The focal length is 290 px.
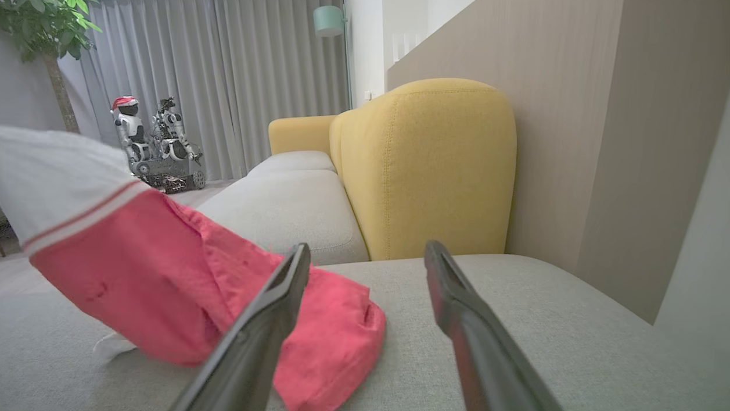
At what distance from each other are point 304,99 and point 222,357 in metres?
3.876

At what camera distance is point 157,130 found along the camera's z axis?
309.2 cm

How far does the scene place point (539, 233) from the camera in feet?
1.917

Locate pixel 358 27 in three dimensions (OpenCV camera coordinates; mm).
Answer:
(-57, -1584, 2663)

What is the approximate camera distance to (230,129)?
357.6 cm

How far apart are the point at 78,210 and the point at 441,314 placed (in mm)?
294

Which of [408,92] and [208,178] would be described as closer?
[408,92]

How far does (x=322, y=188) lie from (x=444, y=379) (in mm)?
961

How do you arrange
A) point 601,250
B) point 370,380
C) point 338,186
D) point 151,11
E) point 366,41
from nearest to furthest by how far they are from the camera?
point 370,380 < point 601,250 < point 338,186 < point 366,41 < point 151,11

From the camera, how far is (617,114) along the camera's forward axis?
17.22 inches

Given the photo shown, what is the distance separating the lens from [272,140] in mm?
2947

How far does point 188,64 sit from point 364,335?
13.411ft

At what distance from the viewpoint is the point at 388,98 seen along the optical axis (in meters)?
0.603

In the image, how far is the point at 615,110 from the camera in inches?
17.13

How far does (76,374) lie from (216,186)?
11.023 feet

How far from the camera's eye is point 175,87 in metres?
3.395

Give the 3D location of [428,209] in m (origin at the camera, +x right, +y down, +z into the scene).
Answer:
(0.132, 0.009, 0.599)

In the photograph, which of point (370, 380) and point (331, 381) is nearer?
point (331, 381)

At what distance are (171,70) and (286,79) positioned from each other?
4.291 ft

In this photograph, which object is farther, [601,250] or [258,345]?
[601,250]

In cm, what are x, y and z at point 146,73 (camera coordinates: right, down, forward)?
(-252.8, -152.5, 332.9)

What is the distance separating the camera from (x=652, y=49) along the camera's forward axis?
41.9 centimetres

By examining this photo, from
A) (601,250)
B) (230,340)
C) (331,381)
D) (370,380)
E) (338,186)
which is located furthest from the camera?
(338,186)
